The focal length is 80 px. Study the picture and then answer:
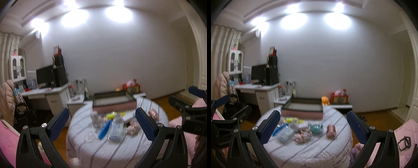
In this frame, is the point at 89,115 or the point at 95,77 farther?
the point at 95,77

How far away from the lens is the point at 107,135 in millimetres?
282

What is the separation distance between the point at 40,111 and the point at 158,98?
3.437 m

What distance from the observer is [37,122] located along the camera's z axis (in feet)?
4.216

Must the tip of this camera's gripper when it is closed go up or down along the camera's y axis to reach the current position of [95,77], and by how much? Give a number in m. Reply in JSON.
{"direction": "up", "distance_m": 0.187}

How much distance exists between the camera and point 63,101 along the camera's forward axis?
3.927 feet

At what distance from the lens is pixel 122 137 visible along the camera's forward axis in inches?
10.24

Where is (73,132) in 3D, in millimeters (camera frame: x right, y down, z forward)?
(-130, 226, 309)

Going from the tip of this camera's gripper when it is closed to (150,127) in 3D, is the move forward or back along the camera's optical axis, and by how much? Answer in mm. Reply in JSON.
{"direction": "back", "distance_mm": 67}

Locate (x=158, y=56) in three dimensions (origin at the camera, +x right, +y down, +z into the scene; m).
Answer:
(1.426, -0.729, 1.548)

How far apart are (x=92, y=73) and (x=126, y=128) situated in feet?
4.606

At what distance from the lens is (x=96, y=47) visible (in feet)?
4.860

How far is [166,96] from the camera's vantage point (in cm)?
178.0

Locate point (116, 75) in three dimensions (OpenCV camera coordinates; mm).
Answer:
(318, -187, 1622)

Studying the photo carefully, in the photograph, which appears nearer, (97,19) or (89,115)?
(89,115)

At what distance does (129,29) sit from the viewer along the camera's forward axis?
140.0 cm

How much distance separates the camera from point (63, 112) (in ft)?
0.311

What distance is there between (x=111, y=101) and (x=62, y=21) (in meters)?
2.046

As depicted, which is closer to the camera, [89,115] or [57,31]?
[89,115]

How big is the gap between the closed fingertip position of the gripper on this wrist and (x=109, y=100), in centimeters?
51.3

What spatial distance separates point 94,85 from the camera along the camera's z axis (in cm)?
164.8

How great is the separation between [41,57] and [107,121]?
2037mm

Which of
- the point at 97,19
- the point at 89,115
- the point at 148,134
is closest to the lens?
the point at 148,134

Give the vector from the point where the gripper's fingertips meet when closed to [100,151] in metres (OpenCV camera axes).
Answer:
(-0.004, 0.199, 0.079)

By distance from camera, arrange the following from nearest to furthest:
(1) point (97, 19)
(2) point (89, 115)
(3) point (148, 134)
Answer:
(3) point (148, 134), (2) point (89, 115), (1) point (97, 19)

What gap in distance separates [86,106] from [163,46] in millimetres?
2376

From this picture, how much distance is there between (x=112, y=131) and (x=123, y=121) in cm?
9.4
